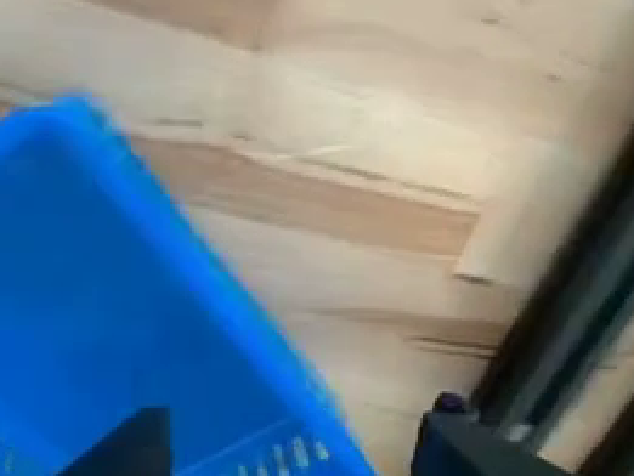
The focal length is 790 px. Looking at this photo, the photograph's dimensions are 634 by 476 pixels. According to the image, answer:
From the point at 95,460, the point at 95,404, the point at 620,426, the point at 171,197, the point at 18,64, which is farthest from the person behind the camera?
the point at 620,426

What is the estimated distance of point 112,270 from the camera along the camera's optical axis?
0.714 feet

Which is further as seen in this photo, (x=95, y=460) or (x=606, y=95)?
(x=606, y=95)

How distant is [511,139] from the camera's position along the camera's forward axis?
222mm

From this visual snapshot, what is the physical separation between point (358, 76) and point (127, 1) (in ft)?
0.197

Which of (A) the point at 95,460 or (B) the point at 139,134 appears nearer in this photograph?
(A) the point at 95,460

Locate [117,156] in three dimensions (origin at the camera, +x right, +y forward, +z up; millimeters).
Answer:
(-38, 146, 15)

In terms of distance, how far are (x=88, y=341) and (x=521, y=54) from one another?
0.143 metres

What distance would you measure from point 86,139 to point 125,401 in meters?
0.124

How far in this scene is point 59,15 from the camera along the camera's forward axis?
0.185 metres

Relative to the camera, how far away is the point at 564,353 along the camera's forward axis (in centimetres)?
24.3

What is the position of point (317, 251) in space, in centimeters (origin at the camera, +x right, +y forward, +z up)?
(-0.1, 23.1, -0.4)

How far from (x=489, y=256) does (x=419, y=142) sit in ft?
0.146

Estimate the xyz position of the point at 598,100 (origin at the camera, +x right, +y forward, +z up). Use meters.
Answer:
(0.072, 0.220, 0.035)

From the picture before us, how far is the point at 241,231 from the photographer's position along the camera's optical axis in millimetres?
223

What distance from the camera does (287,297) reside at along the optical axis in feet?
0.779

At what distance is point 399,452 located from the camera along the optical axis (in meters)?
0.278

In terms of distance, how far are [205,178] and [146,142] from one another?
1.9 cm

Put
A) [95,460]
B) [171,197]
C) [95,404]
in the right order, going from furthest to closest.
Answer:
[95,404] → [171,197] → [95,460]

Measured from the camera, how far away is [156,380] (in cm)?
24.0

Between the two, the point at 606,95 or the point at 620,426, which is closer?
the point at 606,95

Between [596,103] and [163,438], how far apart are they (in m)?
0.167

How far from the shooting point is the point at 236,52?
197mm
